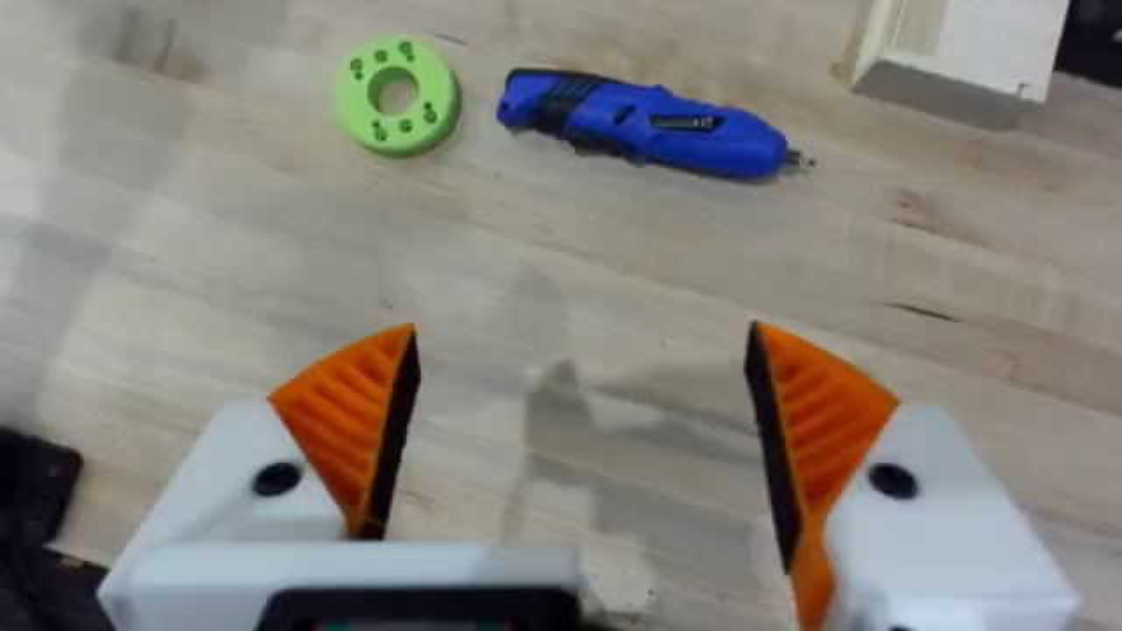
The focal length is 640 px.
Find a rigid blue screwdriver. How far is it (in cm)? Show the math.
Position in the image: (640, 128)
Edge pixels: (501, 94), (800, 155)
Apparent size = sqrt((800 - 501)^2 + (155 - 94)^2) = 305 px
True size: about 22.1 cm
Distance from the camera = focal length * true size / apparent size = 640 * 22.1 / 305 = 46.4 cm
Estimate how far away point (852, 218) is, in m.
0.469
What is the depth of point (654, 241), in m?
0.471
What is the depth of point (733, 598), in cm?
44.5
